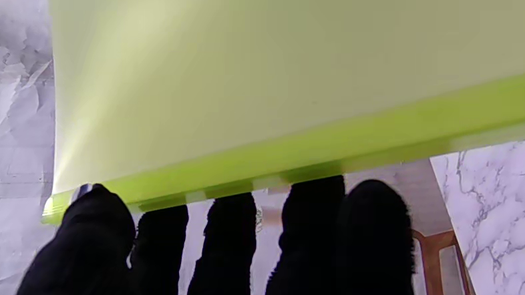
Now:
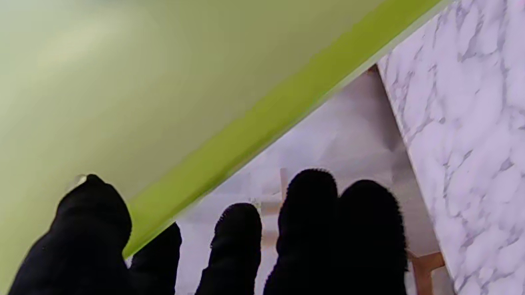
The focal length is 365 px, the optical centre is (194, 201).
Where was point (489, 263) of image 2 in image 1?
[504, 235]
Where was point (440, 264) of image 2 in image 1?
[450, 242]
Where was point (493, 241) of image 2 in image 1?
[508, 213]
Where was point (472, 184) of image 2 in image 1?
[488, 158]
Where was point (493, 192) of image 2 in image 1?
[510, 164]
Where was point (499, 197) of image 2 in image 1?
[517, 169]
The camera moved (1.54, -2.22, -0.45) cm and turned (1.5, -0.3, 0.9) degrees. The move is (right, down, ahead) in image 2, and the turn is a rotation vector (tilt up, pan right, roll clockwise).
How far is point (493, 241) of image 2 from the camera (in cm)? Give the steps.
In image 1: (508, 213)
Lens distortion: small
With the camera's turn undone = (508, 213) rotated by (-1.5, 0.3, -0.9) degrees = (512, 218)
Disparity in y = 218 − 241 = -23 px
Pixels from centre = 218 − 201 = 17 px
Depth = (focal length × move down − pixels from centre × move ahead) ÷ disparity = (365 × (-2.22) − 17 × (-0.45)) ÷ (-23) = (-810.3 − (-7.65)) ÷ (-23) = -802.65 ÷ (-23) = 34.9 cm
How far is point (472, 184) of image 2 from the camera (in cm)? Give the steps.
In image 1: (488, 158)
Lens distortion: small
With the camera's turn undone = (488, 158) rotated by (-1.5, 0.3, -0.9) degrees = (490, 163)
Disparity in y = 163 − 184 = -21 px
Pixels from centre = 163 − 201 = -38 px
Depth = (focal length × move down − pixels from centre × move ahead) ÷ disparity = (365 × (-2.22) − (-38) × (-0.45)) ÷ (-21) = (-810.3 − 17.1) ÷ (-21) = -827.4 ÷ (-21) = 39.4 cm
